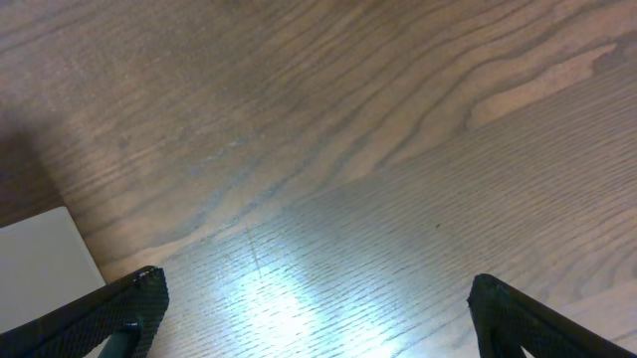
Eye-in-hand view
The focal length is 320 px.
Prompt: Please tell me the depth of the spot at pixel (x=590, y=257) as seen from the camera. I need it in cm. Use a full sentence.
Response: The distance from the camera to the spot at pixel (x=590, y=257) is 27.1 centimetres.

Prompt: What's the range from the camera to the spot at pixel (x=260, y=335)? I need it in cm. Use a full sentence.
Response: The camera is separated from the spot at pixel (x=260, y=335) by 28.1 centimetres.

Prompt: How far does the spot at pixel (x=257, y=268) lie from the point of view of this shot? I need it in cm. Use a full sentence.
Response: The z-distance from the camera to the spot at pixel (x=257, y=268) is 27.0 centimetres.

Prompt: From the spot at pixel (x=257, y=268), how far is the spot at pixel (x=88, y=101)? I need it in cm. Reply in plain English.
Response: Straight-line distance, the spot at pixel (x=257, y=268) to the spot at pixel (x=88, y=101): 18.4 centimetres.

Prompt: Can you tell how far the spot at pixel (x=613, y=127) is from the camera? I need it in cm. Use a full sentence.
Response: The picture puts the spot at pixel (x=613, y=127) at a depth of 25.2 centimetres.

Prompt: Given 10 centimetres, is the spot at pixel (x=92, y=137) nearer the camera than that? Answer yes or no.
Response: No

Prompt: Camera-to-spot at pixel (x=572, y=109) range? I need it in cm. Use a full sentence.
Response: From the lens, the spot at pixel (x=572, y=109) is about 24.9 centimetres away.

